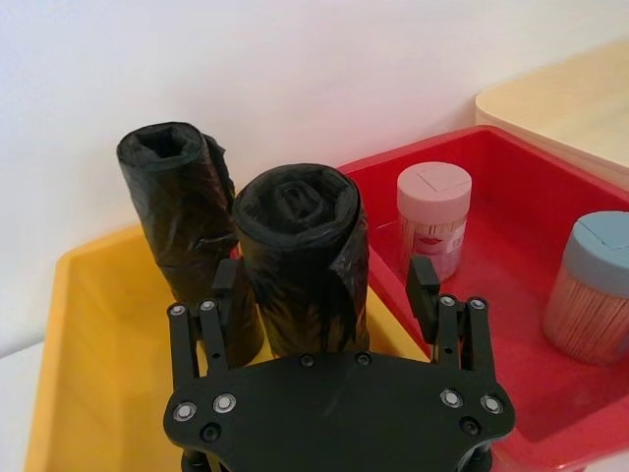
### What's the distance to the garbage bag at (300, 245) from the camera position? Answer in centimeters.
That's 10.7 cm.

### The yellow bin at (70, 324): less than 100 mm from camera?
nope

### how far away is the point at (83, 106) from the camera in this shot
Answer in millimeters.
Roughly 237 mm.

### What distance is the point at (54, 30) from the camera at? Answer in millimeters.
Roughly 214 mm from the viewpoint.

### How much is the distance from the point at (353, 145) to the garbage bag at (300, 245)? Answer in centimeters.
Around 27.0 cm, point to point.

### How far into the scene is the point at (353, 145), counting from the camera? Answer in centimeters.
I'd say 35.9 cm.

